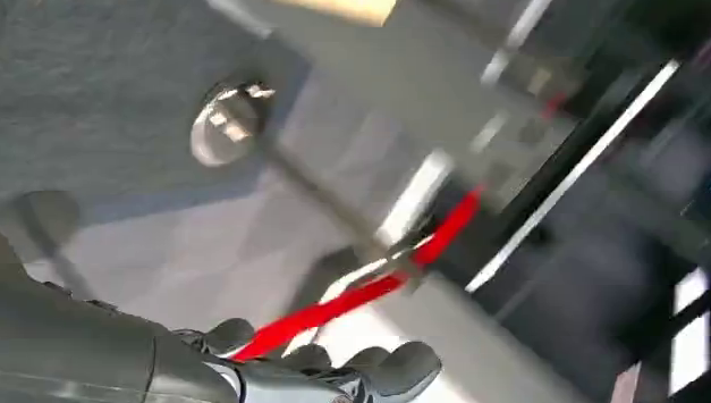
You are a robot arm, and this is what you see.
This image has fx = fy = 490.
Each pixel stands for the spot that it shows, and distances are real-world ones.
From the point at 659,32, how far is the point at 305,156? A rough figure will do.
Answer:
234 cm
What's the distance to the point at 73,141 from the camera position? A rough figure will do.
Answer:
134 cm
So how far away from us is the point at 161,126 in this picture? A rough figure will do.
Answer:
156 cm
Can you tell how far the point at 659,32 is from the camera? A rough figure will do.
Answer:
317 cm
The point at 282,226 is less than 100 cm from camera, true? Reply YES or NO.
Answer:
NO
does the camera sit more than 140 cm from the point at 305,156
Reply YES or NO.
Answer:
YES
